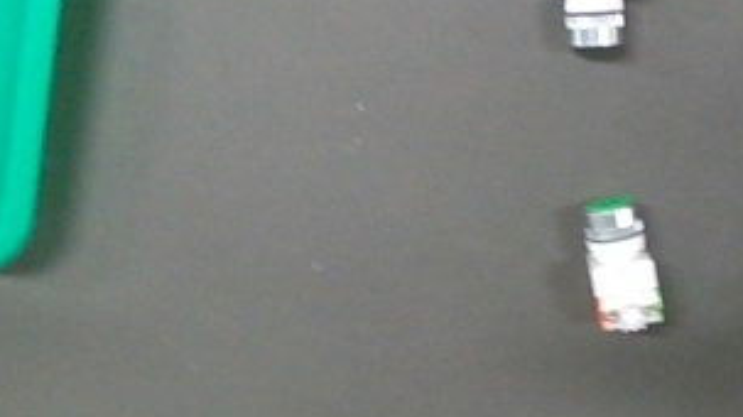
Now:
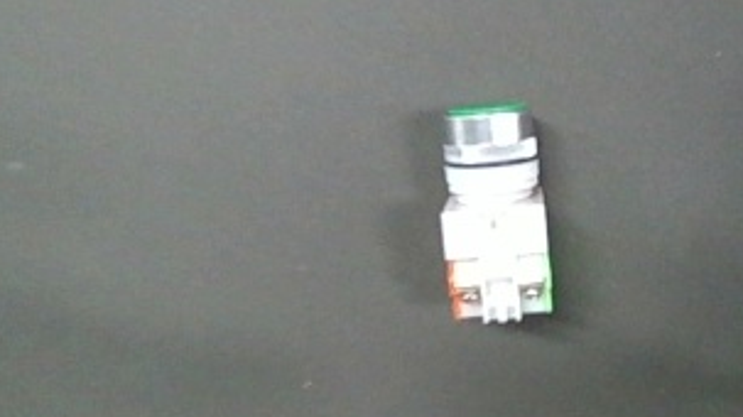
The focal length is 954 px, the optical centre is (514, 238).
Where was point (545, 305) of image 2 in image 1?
[659, 318]
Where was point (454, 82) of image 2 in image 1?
[585, 185]
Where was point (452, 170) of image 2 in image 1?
[592, 244]
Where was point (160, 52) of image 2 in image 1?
[402, 188]
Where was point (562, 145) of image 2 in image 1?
[657, 217]
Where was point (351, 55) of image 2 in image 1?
[519, 177]
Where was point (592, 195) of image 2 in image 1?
[674, 244]
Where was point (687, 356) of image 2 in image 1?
out of view
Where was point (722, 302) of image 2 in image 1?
out of view
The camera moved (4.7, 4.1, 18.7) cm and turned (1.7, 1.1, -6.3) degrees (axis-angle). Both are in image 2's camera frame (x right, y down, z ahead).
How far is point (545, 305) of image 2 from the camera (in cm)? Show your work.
In image 1: (659, 318)
Lens distortion: small
With the camera's turn undone = (659, 318) rotated by (-1.7, -1.1, 6.3) degrees = (630, 361)
Parallax in x = 630 − 545 = 85 px
Pixels from centre = 630 − 514 = 116 px
Depth = (focal length × move right − pixels from centre × move ahead) ÷ parallax = (954 × 4.7 − 116 × 18.7) ÷ 85 = (4483.8 − 2169.2) ÷ 85 = 2314.6 ÷ 85 = 27.2 cm
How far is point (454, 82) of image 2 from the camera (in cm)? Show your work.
In image 1: (585, 185)
Lens distortion: small
With the camera's turn undone = (585, 185) rotated by (-1.7, -1.1, 6.3) degrees = (570, 220)
Parallax in y = 220 − 82 = 138 px
Pixels from centre = 220 − 238 = -18 px
Depth = (focal length × move down − pixels from centre × move ahead) ÷ parallax = (954 × 4.1 − (-18) × 18.7) ÷ 138 = (3911.4 − (-336.6)) ÷ 138 = 4248 ÷ 138 = 30.8 cm
